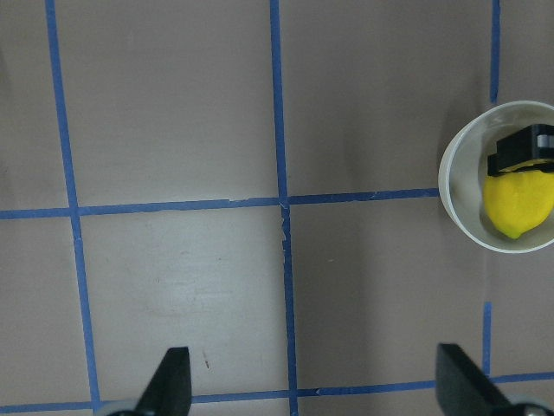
Estimate the gripper-frame move that brings the fingertips to the lemon. I need it in inches. Round it. Format: JSON Count right and down and forward as positive.
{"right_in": 9, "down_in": -2, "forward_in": 10}
